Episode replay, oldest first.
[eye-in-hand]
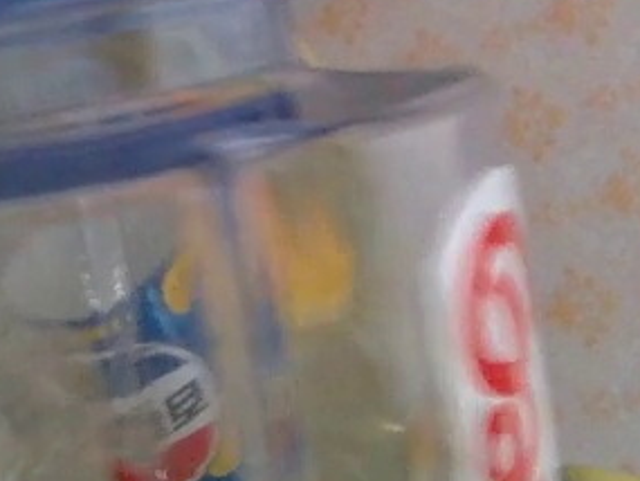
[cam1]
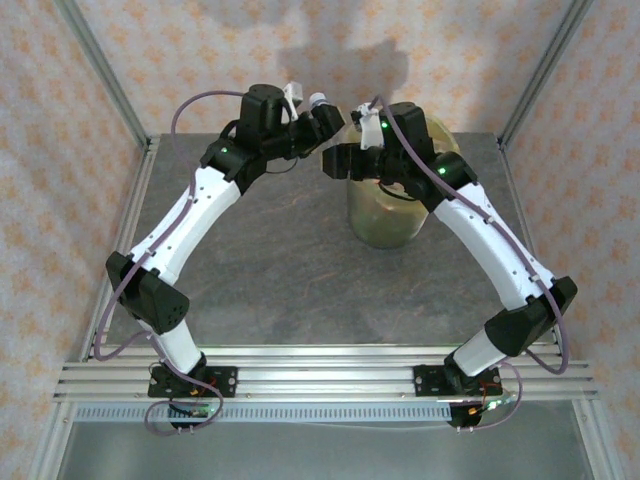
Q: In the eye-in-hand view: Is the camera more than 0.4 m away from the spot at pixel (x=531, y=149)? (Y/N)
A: Y
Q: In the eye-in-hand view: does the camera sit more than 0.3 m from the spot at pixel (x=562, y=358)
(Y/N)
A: Y
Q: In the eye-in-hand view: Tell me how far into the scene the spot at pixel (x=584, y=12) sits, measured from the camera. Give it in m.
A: 0.669 m
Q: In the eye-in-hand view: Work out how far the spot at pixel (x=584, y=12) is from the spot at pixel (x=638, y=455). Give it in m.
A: 0.322 m
